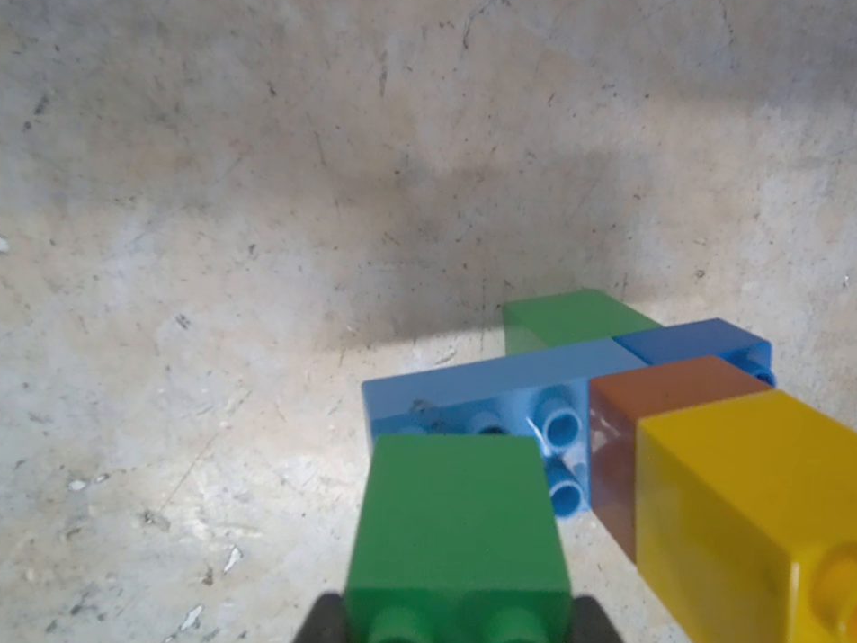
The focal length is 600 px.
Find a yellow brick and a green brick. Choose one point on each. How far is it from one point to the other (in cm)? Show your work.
Yellow brick: pixel (787, 521), depth ≈ 7.9 cm
Green brick: pixel (457, 577), depth ≈ 7.7 cm
Gap in the image plane ≈ 4.4 cm
Depth gap = 7.9 - 7.7 = 0.2 cm
Straight-line distance = √(gap in the image plane² + depth gap²) = √(4.4² + 0.2²) = 4.4 cm
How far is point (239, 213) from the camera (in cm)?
16.1
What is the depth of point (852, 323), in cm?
22.0
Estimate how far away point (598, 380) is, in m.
0.121
